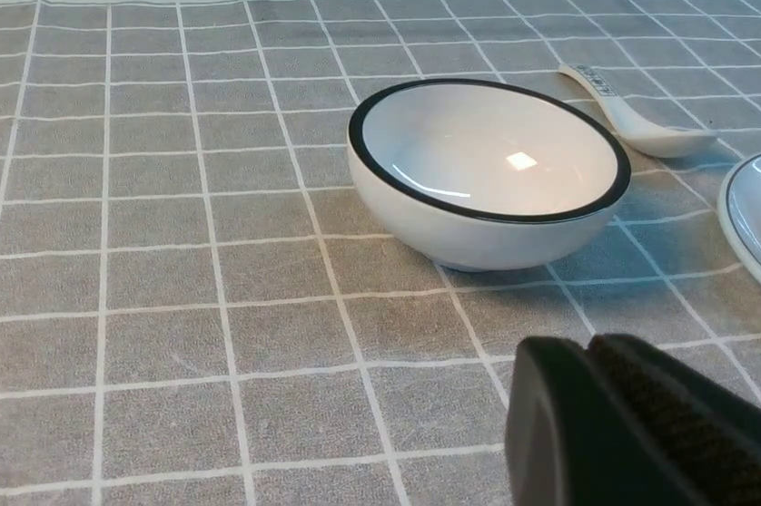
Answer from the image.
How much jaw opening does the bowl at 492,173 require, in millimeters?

108mm

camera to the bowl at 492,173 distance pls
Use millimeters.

365mm

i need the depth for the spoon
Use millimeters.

420mm

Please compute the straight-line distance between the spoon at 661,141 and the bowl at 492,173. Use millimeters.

116mm

